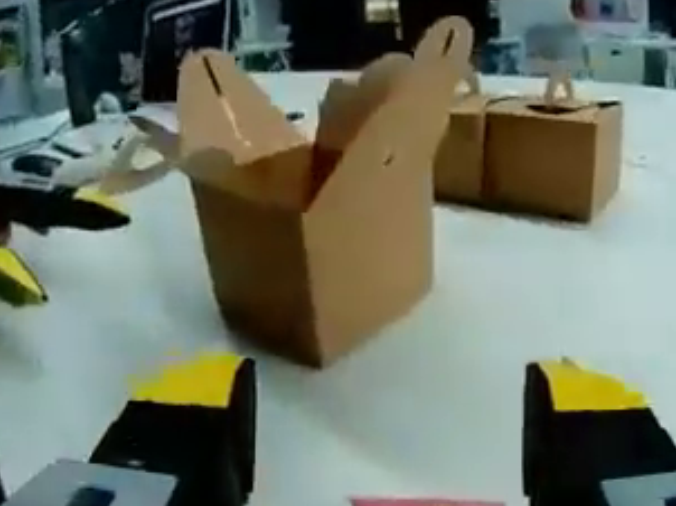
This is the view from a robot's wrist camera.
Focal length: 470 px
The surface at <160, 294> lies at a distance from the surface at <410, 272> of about 17 centimetres.
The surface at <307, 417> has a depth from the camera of 21 centimetres.
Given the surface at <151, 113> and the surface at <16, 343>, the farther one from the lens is the surface at <151, 113>.
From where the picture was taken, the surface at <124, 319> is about 28 centimetres away.
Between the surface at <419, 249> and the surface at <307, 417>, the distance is 11 centimetres.
